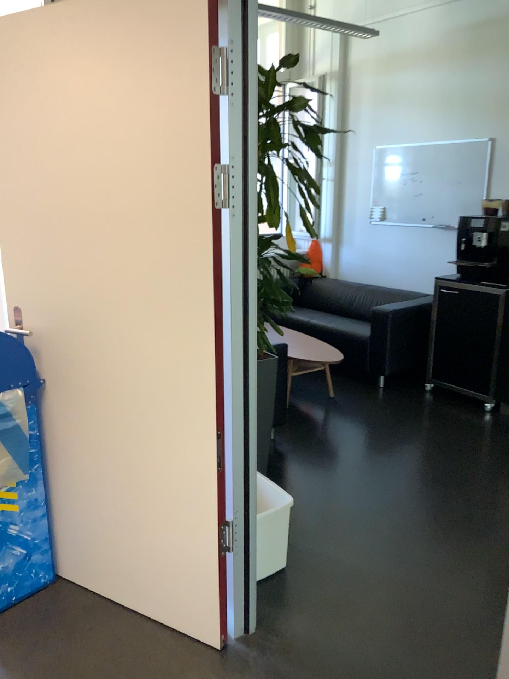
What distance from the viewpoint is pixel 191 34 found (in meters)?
1.52

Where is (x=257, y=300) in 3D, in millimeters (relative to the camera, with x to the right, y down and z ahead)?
(18, -154, 2707)

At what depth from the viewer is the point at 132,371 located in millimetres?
1896

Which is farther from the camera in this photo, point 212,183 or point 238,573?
point 238,573

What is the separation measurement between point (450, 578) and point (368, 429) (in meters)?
1.50

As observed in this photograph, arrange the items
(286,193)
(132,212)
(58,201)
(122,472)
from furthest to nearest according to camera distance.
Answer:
1. (286,193)
2. (122,472)
3. (58,201)
4. (132,212)

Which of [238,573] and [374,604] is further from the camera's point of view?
[374,604]

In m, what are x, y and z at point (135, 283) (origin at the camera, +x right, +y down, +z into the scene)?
(-0.38, -0.15, 1.81)

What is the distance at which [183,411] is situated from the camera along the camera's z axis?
5.97ft

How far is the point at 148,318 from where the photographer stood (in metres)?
1.81

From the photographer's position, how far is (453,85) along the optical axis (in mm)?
4457

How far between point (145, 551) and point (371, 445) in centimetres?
185

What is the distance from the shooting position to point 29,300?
2094 millimetres

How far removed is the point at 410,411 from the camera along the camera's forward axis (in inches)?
160

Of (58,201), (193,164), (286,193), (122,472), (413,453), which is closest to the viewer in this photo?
(193,164)

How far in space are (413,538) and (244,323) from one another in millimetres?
1394

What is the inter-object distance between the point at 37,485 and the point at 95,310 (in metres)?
0.76

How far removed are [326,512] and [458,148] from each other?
3.17 meters

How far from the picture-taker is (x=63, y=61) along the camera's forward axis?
5.77ft

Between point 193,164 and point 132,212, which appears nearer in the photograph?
point 193,164

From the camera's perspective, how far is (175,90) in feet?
5.18

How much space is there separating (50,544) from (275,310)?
1485 millimetres

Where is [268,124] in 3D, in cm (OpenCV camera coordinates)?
(6, -91, 249)
